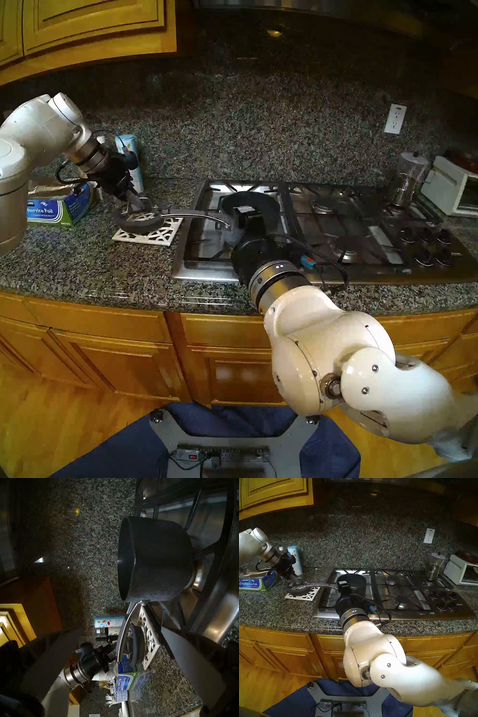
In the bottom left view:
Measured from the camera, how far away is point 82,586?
0.680 metres

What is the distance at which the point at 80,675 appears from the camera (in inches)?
13.88

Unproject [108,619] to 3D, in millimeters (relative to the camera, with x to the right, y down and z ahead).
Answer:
(-62, 128, 667)

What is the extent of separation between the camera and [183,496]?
0.166m

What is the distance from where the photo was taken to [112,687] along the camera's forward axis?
1097 mm

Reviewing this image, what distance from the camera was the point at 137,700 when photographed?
0.546 meters

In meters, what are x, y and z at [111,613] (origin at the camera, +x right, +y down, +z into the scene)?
(-0.054, 0.113, 0.815)

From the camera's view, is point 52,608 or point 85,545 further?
point 52,608

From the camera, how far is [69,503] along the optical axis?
45.7cm

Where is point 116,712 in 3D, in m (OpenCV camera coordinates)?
(-0.039, 1.195, 1.023)

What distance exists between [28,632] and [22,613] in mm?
101

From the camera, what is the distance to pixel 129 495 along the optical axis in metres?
0.469

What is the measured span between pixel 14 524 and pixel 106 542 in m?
0.462

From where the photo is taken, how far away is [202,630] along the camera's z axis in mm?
169

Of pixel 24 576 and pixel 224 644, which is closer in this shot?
pixel 224 644

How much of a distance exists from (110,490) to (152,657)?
68.5 centimetres

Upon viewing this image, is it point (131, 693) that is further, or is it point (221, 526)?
point (131, 693)

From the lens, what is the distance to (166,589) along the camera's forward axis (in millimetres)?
170

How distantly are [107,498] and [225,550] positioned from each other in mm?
564

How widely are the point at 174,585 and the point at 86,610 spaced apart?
0.681 metres

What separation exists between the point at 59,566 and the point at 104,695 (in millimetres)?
1350

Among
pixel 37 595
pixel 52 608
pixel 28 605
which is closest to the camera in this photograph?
pixel 28 605

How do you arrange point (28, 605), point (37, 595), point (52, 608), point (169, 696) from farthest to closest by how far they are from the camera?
point (52, 608), point (37, 595), point (28, 605), point (169, 696)
